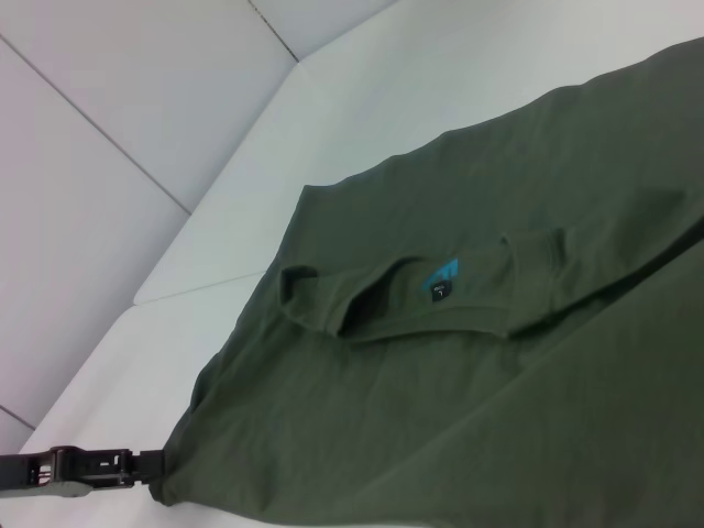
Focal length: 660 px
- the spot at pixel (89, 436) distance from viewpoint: 30.0 inches.
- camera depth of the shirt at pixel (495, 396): 14.6 inches.
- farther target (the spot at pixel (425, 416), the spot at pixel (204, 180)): The spot at pixel (204, 180).
